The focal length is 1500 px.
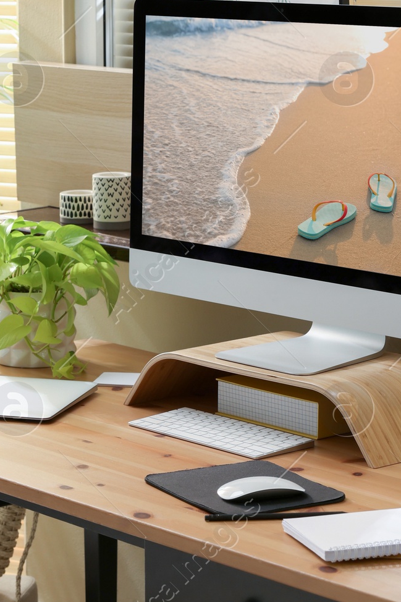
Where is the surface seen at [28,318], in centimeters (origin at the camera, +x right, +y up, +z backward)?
(-29, -3, -251)

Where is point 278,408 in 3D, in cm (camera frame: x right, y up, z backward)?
(11, -16, -221)

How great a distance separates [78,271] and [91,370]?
0.58ft

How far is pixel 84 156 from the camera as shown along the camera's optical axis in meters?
3.07

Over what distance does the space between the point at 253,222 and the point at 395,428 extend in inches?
15.6

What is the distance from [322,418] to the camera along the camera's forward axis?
2.17 metres

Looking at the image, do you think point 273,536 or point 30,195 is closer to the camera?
point 273,536

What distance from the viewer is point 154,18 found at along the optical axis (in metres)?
2.38

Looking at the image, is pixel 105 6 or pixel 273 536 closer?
pixel 273 536

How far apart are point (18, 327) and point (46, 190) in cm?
74

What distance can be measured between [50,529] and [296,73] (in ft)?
4.83

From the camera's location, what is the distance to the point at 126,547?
3112 mm

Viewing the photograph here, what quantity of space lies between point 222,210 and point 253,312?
1.69 ft

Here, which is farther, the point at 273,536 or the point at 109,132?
the point at 109,132

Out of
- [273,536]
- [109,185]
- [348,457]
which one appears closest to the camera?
[273,536]

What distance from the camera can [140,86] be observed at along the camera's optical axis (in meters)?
2.42

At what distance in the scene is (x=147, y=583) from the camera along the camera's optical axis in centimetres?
181

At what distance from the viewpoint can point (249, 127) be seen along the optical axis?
88.0 inches

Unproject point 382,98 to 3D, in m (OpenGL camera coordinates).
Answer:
(0.25, 0.28, -2.05)

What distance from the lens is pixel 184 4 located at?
7.64ft

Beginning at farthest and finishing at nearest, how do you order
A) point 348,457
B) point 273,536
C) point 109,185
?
point 109,185 > point 348,457 > point 273,536

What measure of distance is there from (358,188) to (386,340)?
1.03ft

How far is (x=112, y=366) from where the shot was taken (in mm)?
2608
